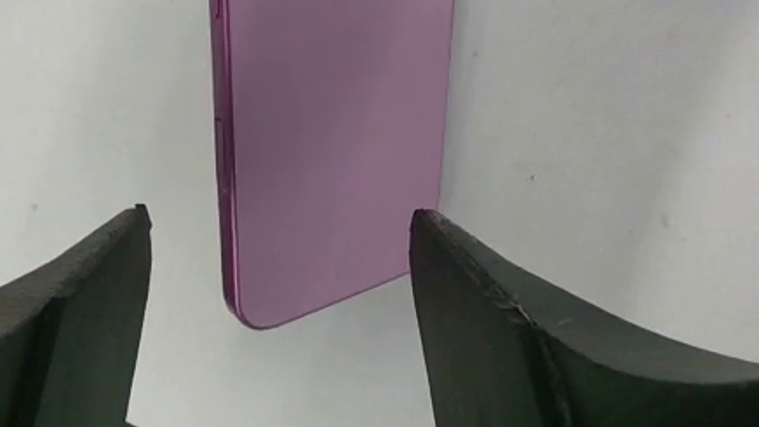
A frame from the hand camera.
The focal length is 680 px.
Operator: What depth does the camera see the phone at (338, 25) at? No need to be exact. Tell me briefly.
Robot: From the lens, the phone at (338, 25) is about 16 cm away.
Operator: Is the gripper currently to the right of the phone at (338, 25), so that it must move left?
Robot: no
